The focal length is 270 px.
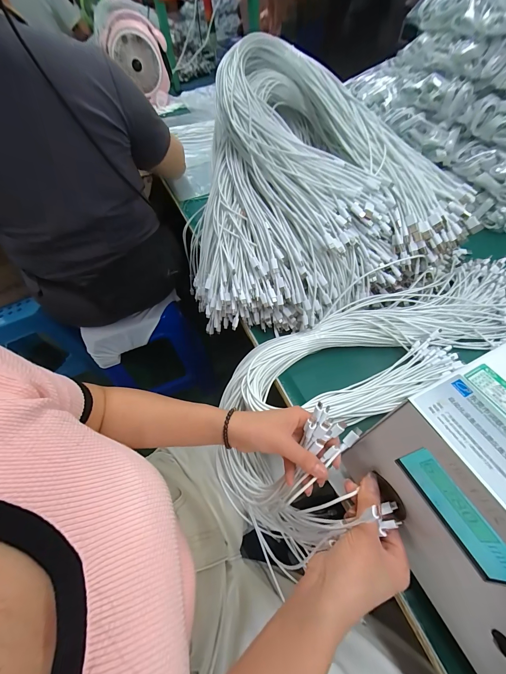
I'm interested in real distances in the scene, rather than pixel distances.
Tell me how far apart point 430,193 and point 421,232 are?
0.07 metres

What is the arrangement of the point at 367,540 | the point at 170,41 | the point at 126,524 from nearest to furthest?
the point at 126,524 < the point at 367,540 < the point at 170,41

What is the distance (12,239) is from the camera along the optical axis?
0.57 meters

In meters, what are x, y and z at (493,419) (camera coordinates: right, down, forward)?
(0.178, 0.061, 0.201)

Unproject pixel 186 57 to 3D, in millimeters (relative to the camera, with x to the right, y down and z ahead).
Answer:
(-347, -1458, 1415)

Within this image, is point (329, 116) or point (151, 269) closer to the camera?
point (329, 116)

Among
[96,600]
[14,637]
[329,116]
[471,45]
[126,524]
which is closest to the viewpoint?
[14,637]

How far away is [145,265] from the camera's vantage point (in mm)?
691

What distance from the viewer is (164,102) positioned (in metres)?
1.22

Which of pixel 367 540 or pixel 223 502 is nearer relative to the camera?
pixel 367 540

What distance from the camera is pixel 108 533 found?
0.636 feet

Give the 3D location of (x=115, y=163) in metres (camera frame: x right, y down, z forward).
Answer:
(-0.276, -0.349, 0.545)

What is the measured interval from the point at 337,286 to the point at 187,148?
35.47 inches

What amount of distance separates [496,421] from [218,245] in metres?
0.43

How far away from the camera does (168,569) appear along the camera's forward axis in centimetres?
21.8

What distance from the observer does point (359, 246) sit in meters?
0.43

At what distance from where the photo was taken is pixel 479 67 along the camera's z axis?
1.933ft

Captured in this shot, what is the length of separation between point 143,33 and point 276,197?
1234mm

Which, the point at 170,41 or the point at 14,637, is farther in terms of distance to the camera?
the point at 170,41

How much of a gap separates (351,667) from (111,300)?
835mm

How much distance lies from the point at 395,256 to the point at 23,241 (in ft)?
2.37

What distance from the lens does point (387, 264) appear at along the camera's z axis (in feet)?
1.46

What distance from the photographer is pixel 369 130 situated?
48.4 cm
